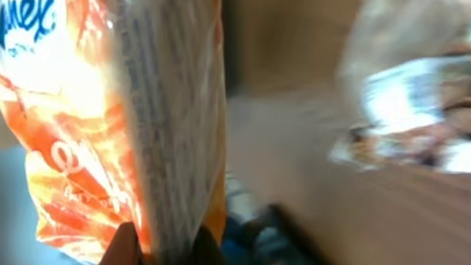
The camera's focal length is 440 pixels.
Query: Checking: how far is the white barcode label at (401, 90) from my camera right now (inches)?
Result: Around 10.0 inches.
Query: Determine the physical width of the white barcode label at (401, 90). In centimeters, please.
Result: 3.7 centimeters
